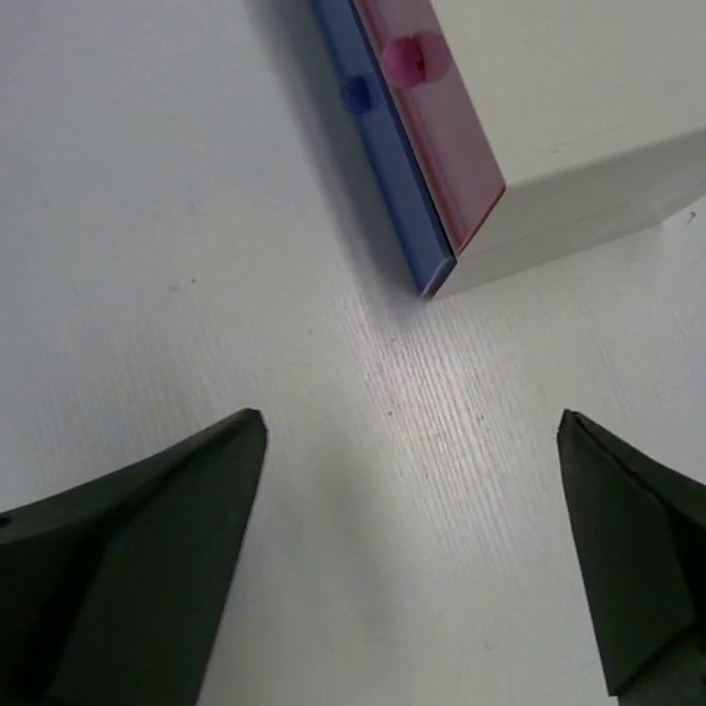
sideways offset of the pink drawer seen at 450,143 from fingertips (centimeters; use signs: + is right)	1.1
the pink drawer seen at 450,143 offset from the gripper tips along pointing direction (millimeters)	129
